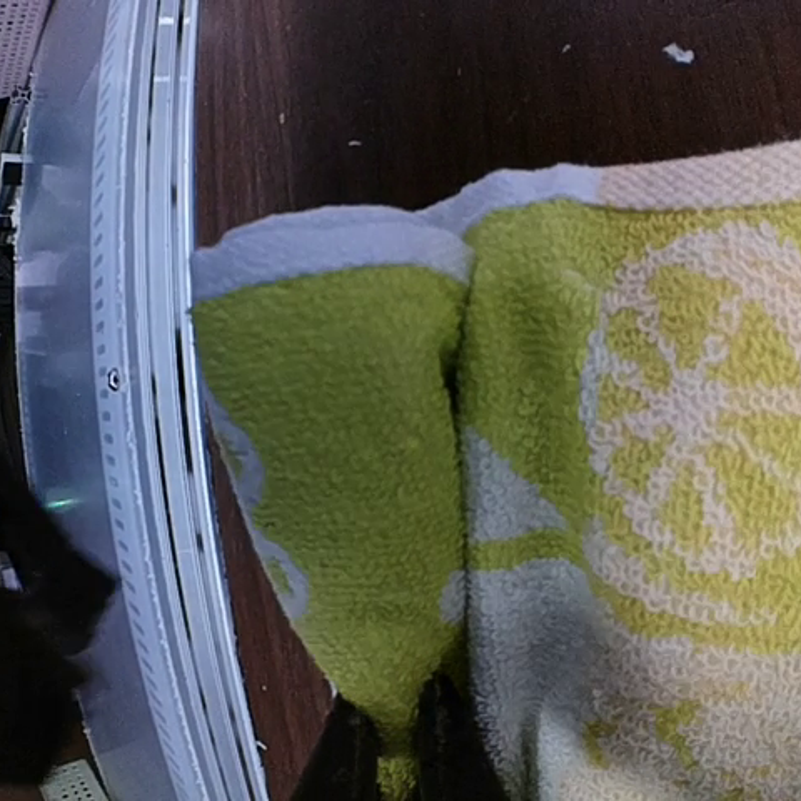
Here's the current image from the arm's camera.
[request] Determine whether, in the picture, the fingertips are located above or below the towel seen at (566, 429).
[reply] The fingertips appear below the towel seen at (566, 429) in the picture.
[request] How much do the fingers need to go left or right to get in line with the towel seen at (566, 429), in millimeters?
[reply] Centering the tool tip on the towel seen at (566, 429) calls for a sideways translation of 21 millimeters right.
